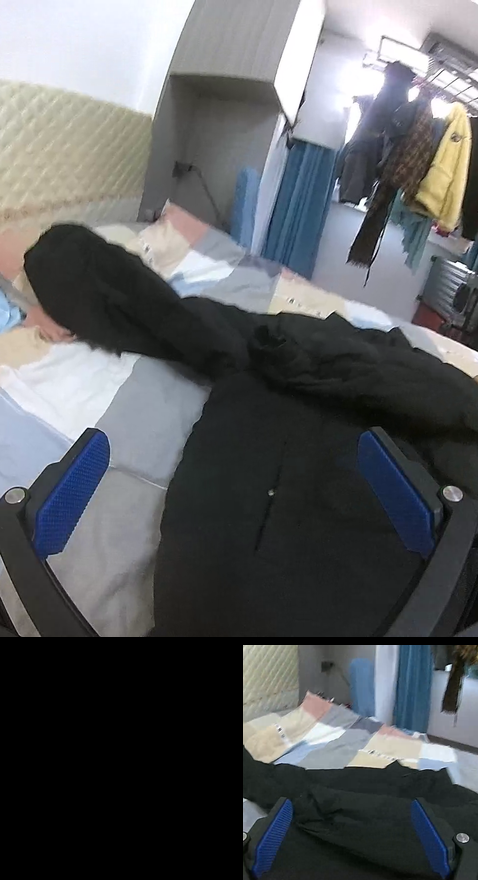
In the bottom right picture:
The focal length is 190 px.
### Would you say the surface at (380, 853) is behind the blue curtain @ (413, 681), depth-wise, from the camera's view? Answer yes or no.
No

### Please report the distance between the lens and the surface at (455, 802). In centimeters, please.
It's about 44.0 cm away.

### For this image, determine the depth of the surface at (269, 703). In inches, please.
Close to 37.5 in.

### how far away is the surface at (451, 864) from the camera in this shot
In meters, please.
0.063 m from the camera.

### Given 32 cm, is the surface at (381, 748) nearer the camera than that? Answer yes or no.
No

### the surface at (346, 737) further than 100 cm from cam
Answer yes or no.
No

